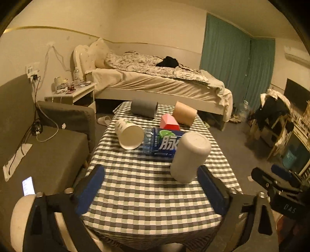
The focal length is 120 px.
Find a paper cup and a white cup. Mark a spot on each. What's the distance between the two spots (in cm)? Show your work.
Paper cup: pixel (129, 133), depth ≈ 30.3 cm
White cup: pixel (189, 157), depth ≈ 21.2 cm
Gap in the image plane ≈ 13.5 cm
Depth gap = 30.3 − 21.2 = 9.1 cm
Total distance = √(gap in the image plane² + depth gap²) = √(13.5² + 9.1²) = 16.3 cm
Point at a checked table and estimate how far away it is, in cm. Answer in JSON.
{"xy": [145, 193], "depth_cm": 21.8}
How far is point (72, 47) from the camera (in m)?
0.92
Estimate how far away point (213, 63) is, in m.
2.33
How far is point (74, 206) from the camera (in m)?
0.05
